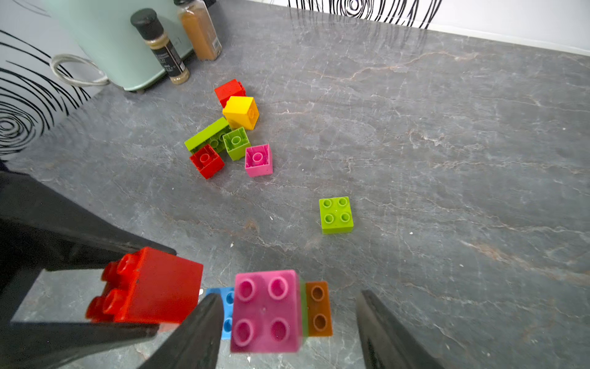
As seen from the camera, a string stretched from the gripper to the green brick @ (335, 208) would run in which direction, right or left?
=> right
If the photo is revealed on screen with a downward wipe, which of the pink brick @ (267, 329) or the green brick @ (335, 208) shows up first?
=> the green brick
